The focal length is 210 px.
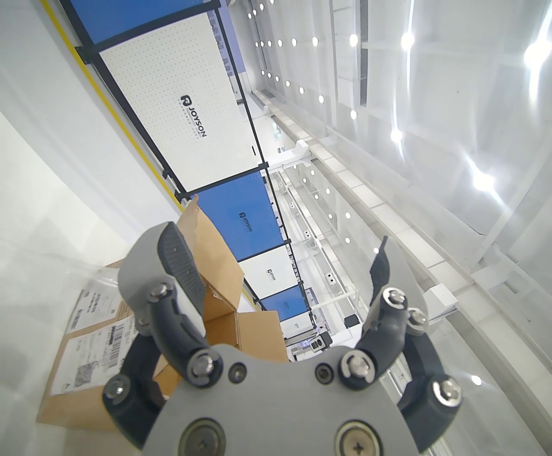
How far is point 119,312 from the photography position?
0.29 meters

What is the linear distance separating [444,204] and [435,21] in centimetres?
367.6

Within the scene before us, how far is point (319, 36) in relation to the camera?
5.66 m

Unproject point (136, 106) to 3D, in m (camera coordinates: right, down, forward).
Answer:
(-1.369, -1.149, 1.855)

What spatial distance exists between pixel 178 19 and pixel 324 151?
261.66 inches

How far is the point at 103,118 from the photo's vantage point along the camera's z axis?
1.58 m

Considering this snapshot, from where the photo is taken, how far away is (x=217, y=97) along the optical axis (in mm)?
2011

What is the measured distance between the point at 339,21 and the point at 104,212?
22.253ft

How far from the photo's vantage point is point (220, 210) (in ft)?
9.48

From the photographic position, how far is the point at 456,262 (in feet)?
16.94

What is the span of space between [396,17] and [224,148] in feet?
15.42

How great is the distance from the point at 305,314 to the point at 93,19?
19.524 feet

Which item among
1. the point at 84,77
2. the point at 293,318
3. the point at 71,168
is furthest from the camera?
the point at 293,318

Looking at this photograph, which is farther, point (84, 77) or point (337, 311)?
point (337, 311)

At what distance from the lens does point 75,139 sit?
4.048ft

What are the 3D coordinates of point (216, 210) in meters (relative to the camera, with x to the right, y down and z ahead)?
(-0.903, -0.240, 2.874)

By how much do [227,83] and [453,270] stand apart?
250.56 inches

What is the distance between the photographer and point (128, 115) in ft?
6.17

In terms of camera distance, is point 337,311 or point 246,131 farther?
point 337,311

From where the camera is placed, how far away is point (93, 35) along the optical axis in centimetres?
144.3

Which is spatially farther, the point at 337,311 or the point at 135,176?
the point at 337,311

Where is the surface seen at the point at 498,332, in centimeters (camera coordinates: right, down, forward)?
(471.4, 227.0, 402.6)

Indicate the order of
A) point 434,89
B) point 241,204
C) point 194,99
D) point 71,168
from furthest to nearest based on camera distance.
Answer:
point 434,89 > point 241,204 > point 194,99 > point 71,168
